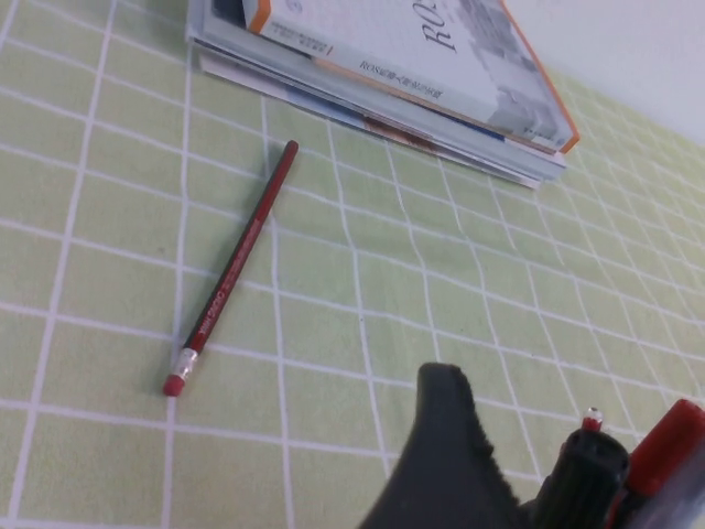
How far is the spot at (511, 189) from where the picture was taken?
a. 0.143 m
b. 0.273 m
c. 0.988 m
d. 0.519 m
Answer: d. 0.519 m
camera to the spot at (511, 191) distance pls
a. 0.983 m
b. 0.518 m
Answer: b. 0.518 m
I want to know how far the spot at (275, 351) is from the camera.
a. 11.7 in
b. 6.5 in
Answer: a. 11.7 in
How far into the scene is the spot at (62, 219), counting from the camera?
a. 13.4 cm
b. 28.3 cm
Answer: b. 28.3 cm
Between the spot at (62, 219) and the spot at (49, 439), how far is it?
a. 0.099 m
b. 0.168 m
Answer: a. 0.099 m
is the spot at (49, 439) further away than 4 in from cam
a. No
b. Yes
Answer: b. Yes
